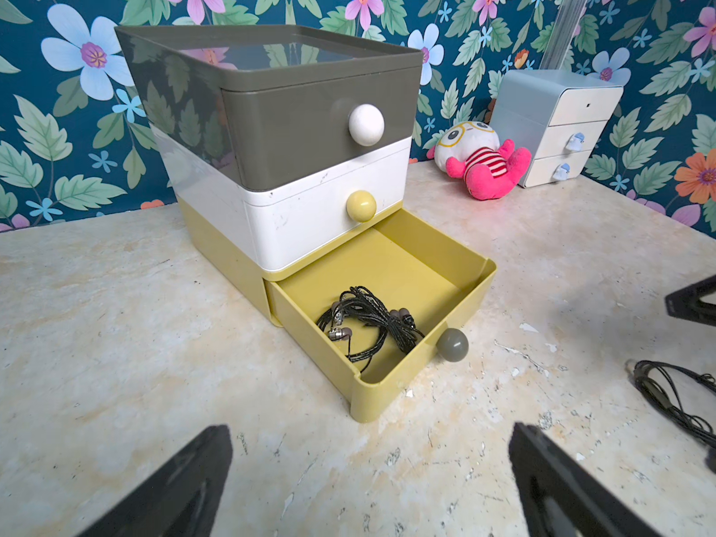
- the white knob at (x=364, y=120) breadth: 1.1 inches
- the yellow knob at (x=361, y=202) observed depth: 10.9 inches
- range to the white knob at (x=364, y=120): 9.1 inches
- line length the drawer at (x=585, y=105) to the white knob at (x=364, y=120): 19.6 inches
